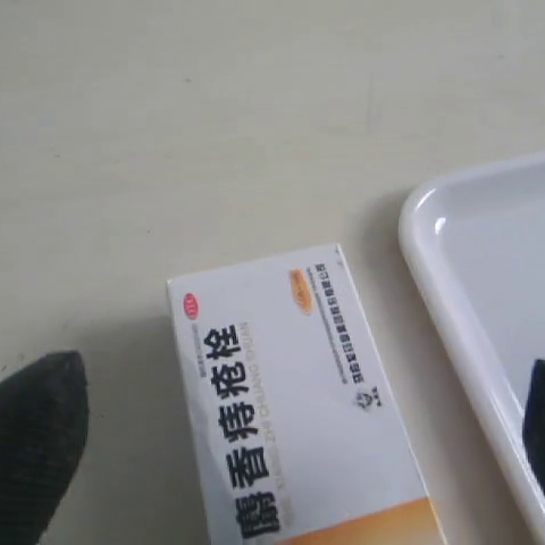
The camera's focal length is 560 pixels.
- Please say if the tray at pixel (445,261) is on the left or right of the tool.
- Going by the photo, right.
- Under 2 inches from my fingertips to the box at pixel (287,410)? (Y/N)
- Y
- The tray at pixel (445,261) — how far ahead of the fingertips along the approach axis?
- 0.108 metres.
